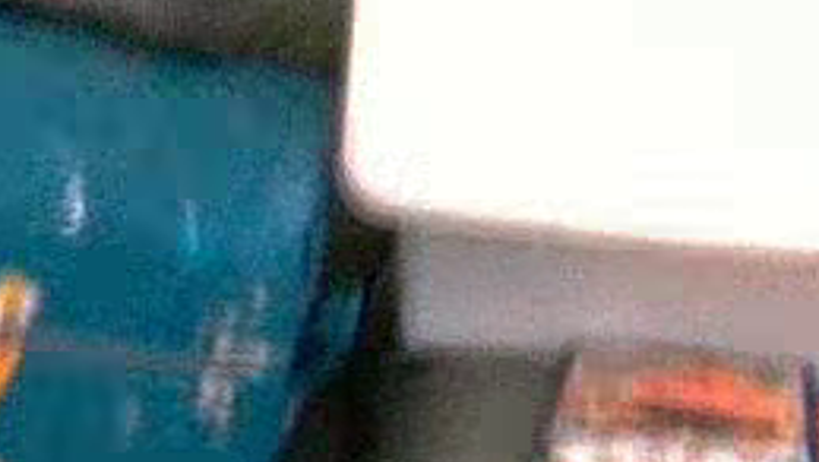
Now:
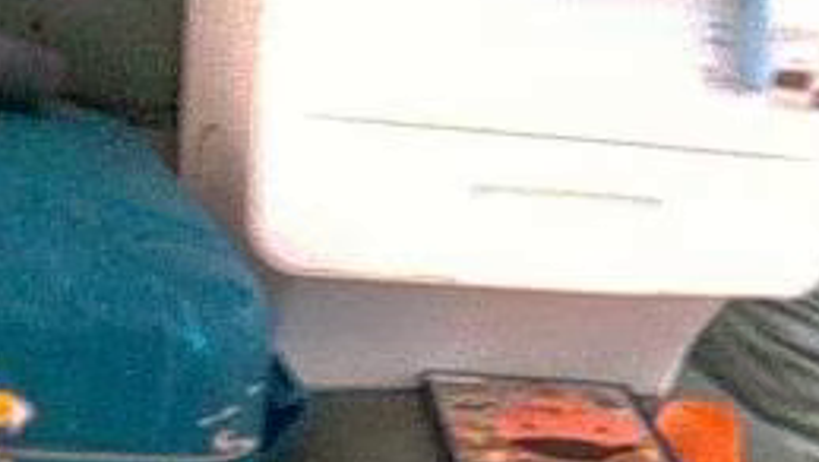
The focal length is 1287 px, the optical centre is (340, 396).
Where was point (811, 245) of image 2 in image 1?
out of view
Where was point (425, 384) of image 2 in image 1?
[578, 345]
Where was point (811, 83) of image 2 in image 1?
out of view
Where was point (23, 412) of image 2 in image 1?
[32, 305]
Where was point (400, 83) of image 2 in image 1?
[503, 17]
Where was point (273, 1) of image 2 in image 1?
out of view
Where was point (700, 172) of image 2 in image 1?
out of view
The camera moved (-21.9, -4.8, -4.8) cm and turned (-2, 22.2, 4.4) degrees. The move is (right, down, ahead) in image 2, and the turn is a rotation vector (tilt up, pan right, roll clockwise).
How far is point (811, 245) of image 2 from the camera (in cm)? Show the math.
Match in image 1: out of view, so can't triangulate
Estimated depth: about 78.4 cm
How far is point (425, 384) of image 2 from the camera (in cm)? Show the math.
Match in image 1: (578, 345)
Lens distortion: small
Corrected for the turn = (578, 345) rotated by (2, -22.2, -4.4) degrees = (67, 300)
Disparity in x = 67 - 425 = -358 px
Pixels from centre = 67 - 340 = -273 px
Depth = (focal length * move right - pixels from centre * move ahead) / disparity = (1287 * (-21.9) - (-273) * (-4.8)) / (-358) = (-28185.3 - 1310.4) / (-358) = -29495.7 / (-358) = 82.4 cm
